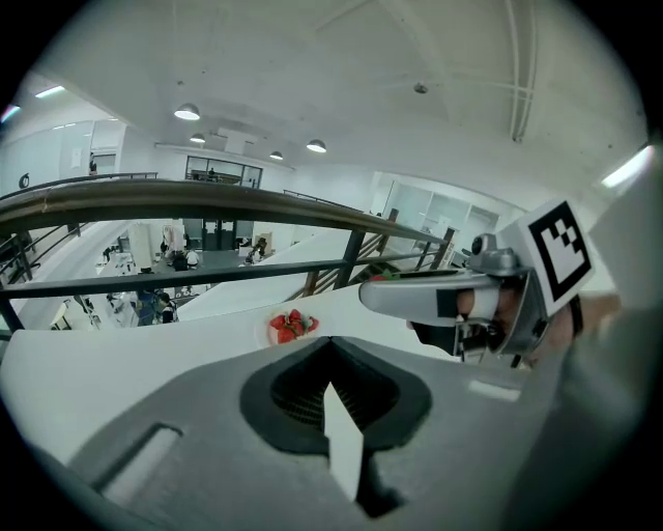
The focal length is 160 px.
Of the plate at [264, 331] and the spot at pixel [249, 301], the more distant from the viewpoint is the spot at pixel [249, 301].
Of the spot at pixel [397, 264] and the spot at pixel [374, 223], the more distant from the viewpoint is the spot at pixel [397, 264].
Of the spot at pixel [412, 162] and the spot at pixel [290, 280], the more distant from the viewpoint is the spot at pixel [412, 162].
Of the spot at pixel [362, 316] and the spot at pixel [196, 227], the more distant from the viewpoint is the spot at pixel [196, 227].
The straight-line distance between the plate at [264, 331] and the spot at pixel [374, 223] is 2.0 feet.
As the crow flies, the spot at pixel [362, 316] to the spot at pixel [196, 227] is 27.2 feet.
